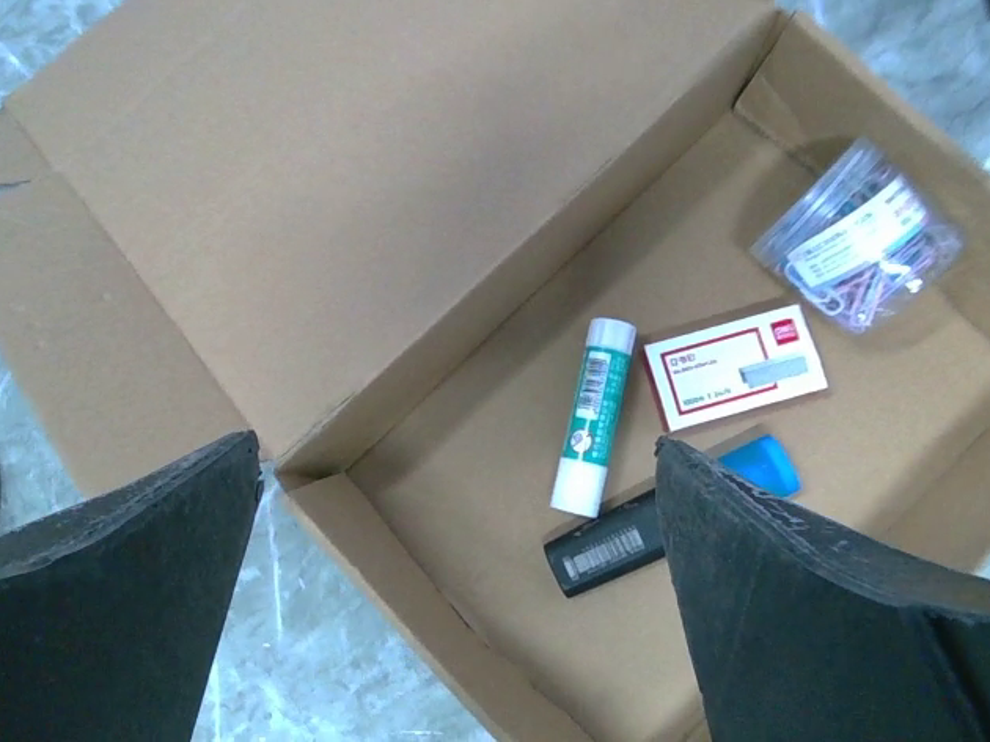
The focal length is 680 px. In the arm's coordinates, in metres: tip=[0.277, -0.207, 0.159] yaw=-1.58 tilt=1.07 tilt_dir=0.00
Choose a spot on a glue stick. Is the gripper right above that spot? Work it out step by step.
Glue stick: pixel (594, 415)
Going straight down, the gripper lands at: (472, 470)
Gap right in the image ≈ 0.049 m
Gap up in the image ≈ 0.021 m
Image right, in the arm's axes = (cos(yaw), sin(yaw)) = (cos(-1.58), sin(-1.58)) = (-0.009, -1.000)
Image up, in the arm's axes = (-sin(yaw), cos(yaw)) = (1.000, -0.009)
Move = gap right · image right + gap up · image up = 0.049 · (-0.009, -1.000) + 0.021 · (1.000, -0.009) = (0.021, -0.049) m
New position = tip + move = (0.277, -0.207) + (0.021, -0.049) = (0.298, -0.256) m
Length of the move = √(0.021² + (-0.049)²) = 0.053 m
Lined up (within 0.02 m)? 0.053 ≥ 0.02, so no
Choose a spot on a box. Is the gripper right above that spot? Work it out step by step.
Box: pixel (330, 214)
Going straight down, the gripper lands at: (472, 470)
Gap right in the image ≈ -0.056 m
Gap up in the image ≈ 0.095 m
Image right, in the arm's axes = (cos(yaw), sin(yaw)) = (cos(-1.58), sin(-1.58)) = (-0.009, -1.000)
Image up, in the arm's axes = (-sin(yaw), cos(yaw)) = (1.000, -0.009)
Move = gap right · image right + gap up · image up = -0.056 · (-0.009, -1.000) + 0.095 · (1.000, -0.009) = (0.096, 0.055) m
New position = tip + move = (0.277, -0.207) + (0.096, 0.055) = (0.373, -0.152) m
Length of the move = √(0.096² + 0.055²) = 0.111 m
Lined up (within 0.02 m)? 0.111 ≥ 0.02, so no
